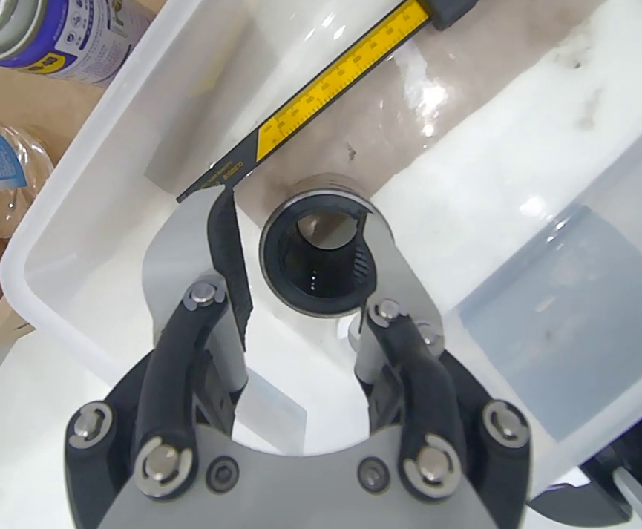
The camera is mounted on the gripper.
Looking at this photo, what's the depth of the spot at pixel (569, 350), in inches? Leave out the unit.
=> 5.9
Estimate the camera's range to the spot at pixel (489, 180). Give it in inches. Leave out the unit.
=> 7.5
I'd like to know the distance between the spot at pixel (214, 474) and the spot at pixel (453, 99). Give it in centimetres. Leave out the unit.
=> 18.8
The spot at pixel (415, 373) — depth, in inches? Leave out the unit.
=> 3.2
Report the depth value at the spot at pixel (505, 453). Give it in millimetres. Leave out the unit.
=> 72
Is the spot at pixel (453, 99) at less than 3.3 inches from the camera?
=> no
